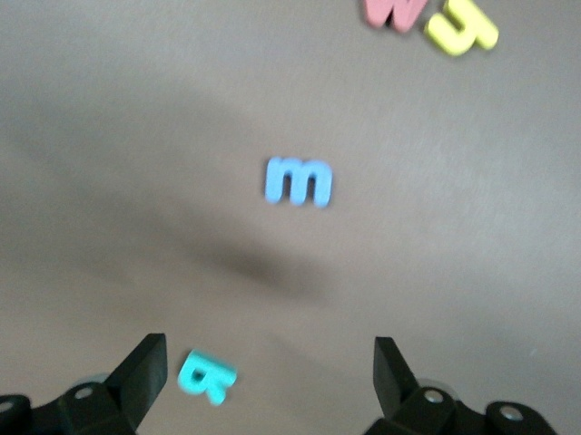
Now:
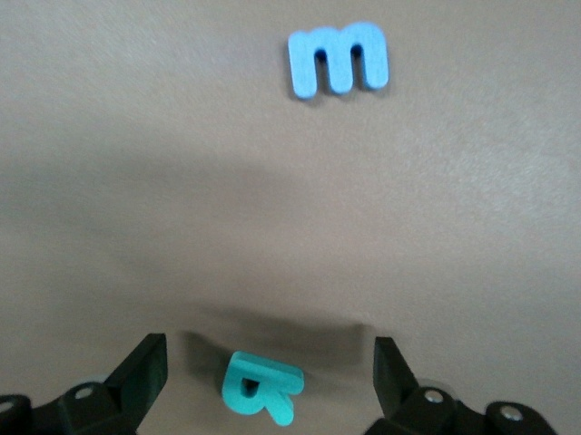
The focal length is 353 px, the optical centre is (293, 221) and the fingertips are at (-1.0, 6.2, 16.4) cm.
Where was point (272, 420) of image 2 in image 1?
[209, 399]
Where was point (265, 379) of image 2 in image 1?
[210, 372]
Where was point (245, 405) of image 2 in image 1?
[192, 388]
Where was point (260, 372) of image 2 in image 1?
[208, 366]
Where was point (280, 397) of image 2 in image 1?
[218, 385]
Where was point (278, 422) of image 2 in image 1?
[212, 401]
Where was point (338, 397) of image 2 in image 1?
[258, 387]
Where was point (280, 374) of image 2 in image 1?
[221, 370]
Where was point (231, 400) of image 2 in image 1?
[183, 383]
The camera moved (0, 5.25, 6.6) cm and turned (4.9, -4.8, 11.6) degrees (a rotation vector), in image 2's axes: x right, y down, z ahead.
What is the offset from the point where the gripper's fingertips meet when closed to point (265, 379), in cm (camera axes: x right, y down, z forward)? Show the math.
In image 1: (210, 372)
Lens distortion: small
Corrected for the turn = (210, 372) rotated by (-4.9, 4.8, -11.6) degrees = (274, 418)
Disparity in y = 418 − 379 = 39 px
Pixels from centre = 418 − 221 = 197 px
Depth = (focal length × move down − pixels from centre × move ahead) / disparity = (353 × 5.25 − 197 × 6.6) / 39 = (1853.25 − 1300.2) / 39 = 553.05 / 39 = 14.2 cm
Right of the camera = (x − centre x) × depth / focal length = (265 − 293) × 14.2 / 353 = -1.1 cm
Down from the camera = (y − centre y) × depth / focal length = (379 − 221) × 14.2 / 353 = 6.4 cm
From the fingertips = (right, down, depth) − fingertips = (-1.1, 6.4, 14.2) − (-1.0, 6.2, 16.4) = (-0.1, 0.2, -2.2) cm
Between the fingers? yes
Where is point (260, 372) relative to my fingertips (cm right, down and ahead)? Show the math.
In image 1: (208, 366)
Lens distortion: small
Corrected for the turn = (208, 366) rotated by (-4.9, 4.8, -11.6) degrees = (270, 412)
Disparity in y = 412 − 372 = 40 px
Pixels from centre = 412 − 221 = 191 px
Depth = (focal length × move down − pixels from centre × move ahead) / disparity = (353 × 5.25 − 191 × 6.6) / 40 = (1853.25 − 1260.6) / 40 = 592.65 / 40 = 14.8 cm
Right of the camera = (x − centre x) × depth / focal length = (260 − 293) × 14.8 / 353 = -1.4 cm
Down from the camera = (y − centre y) × depth / focal length = (372 − 221) × 14.8 / 353 = 6.3 cm
From the fingertips = (right, down, depth) − fingertips = (-1.4, 6.3, 14.8) − (-1.0, 6.2, 16.4) = (-0.4, 0.1, -1.6) cm
Between the fingers? yes
